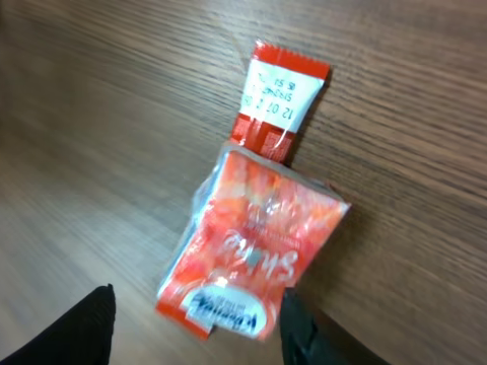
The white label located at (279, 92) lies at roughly 15 cm from the camera.
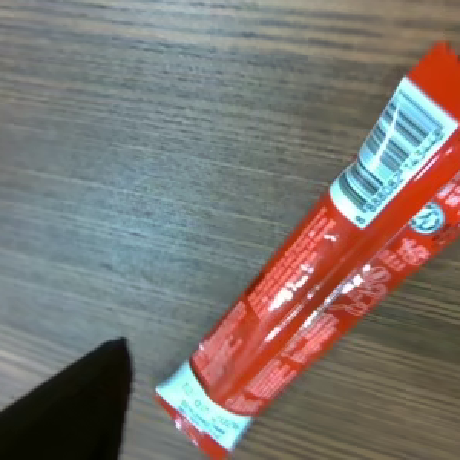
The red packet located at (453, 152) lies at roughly 11 cm from the camera.
